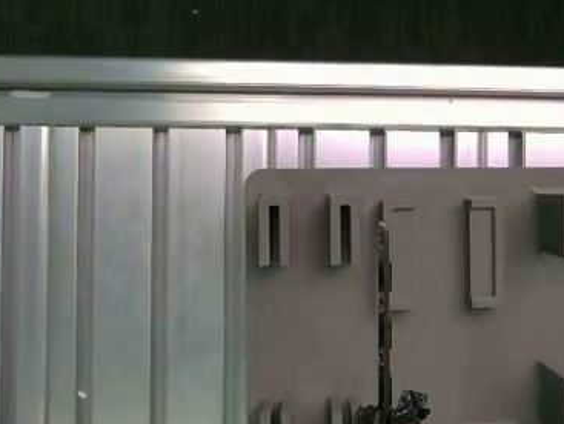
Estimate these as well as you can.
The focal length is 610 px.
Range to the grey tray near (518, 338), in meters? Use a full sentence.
The range from the camera to the grey tray near (518, 338) is 0.329 m.
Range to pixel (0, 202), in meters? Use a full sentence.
The range from the camera to pixel (0, 202) is 0.341 m.
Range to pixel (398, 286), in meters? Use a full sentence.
The range from the camera to pixel (398, 286) is 0.324 m.
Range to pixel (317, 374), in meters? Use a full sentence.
The range from the camera to pixel (317, 374) is 0.334 m.
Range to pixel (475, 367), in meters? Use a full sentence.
The range from the camera to pixel (475, 367) is 0.330 m.
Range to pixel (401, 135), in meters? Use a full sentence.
The range from the camera to pixel (401, 135) is 0.334 m.
